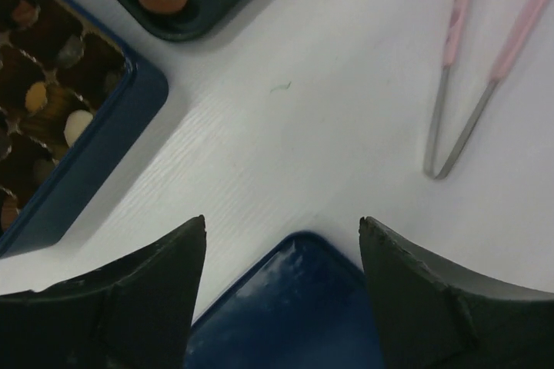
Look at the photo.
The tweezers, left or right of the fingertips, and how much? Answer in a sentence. The horizontal offset in the image from the tool tip to the tweezers is 17.2 centimetres right.
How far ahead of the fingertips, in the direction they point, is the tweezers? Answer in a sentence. Depth-wise, along the approach, the tweezers lie in front of the fingers by 15.5 centimetres.
